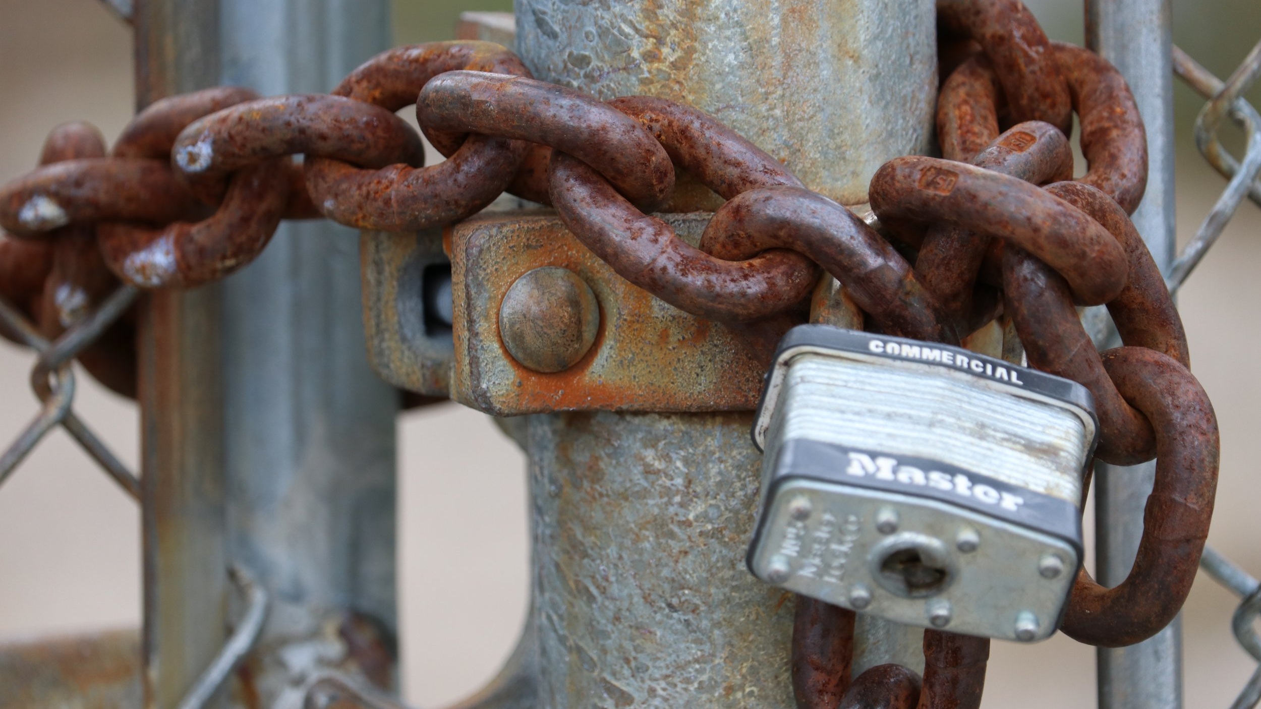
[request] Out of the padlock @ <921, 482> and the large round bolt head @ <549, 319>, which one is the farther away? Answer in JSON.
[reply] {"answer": "large round bolt head"}
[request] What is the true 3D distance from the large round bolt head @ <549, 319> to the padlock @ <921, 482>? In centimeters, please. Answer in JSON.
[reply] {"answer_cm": 7.1}
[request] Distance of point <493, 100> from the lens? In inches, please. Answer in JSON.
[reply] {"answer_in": 10.4}
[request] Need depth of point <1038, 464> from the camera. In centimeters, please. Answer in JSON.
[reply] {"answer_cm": 24.2}
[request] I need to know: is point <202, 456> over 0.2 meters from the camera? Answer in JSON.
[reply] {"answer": true}
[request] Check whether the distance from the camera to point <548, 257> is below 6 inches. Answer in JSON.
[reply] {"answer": false}
